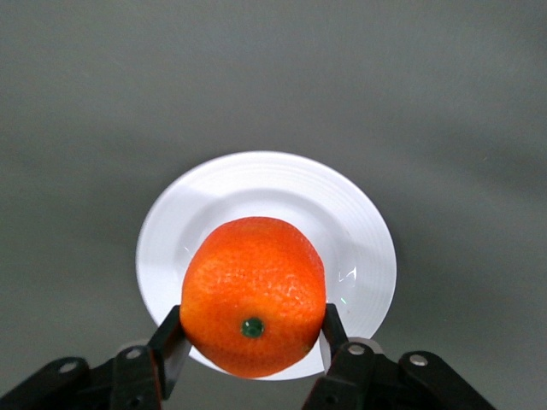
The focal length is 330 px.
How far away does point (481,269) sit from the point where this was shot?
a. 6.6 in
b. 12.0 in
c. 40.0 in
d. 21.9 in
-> b.
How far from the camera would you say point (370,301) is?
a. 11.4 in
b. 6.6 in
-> a.
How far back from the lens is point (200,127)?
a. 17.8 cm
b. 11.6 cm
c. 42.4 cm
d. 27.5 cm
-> d.
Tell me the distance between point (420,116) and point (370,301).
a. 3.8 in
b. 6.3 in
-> b.
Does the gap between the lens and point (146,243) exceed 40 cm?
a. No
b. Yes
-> a.
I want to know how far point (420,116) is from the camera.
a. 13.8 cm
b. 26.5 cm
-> b.
